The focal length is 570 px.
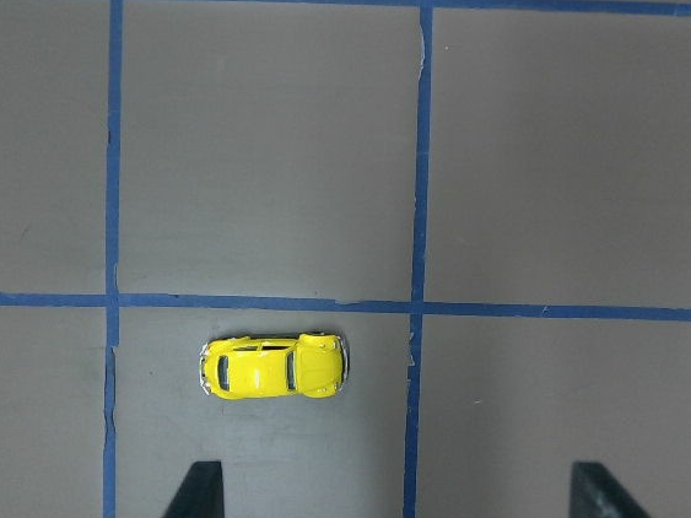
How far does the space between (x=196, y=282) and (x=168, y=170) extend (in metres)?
0.092

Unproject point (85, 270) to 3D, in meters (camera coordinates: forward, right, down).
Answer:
(0.452, -0.206, 0.009)

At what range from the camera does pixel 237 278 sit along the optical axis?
45.2 cm

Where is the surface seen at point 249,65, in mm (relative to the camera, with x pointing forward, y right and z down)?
(446, -75, -151)

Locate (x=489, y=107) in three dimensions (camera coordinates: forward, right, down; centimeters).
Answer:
(44.5, 11.2, -11.9)

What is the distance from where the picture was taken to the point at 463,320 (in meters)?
0.451

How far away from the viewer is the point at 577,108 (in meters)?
0.445

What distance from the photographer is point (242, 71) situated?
0.446 metres

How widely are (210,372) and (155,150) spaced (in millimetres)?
179

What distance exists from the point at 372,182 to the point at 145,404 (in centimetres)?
25.4

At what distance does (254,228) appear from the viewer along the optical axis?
450 millimetres

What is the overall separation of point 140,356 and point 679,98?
18.58 inches

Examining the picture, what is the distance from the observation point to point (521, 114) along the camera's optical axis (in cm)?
44.5

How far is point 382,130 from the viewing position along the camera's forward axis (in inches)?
17.59

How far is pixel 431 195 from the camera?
0.448 metres

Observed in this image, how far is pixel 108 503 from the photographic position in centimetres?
45.7

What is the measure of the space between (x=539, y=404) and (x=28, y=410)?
1.345 ft

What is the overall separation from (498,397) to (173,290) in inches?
10.76
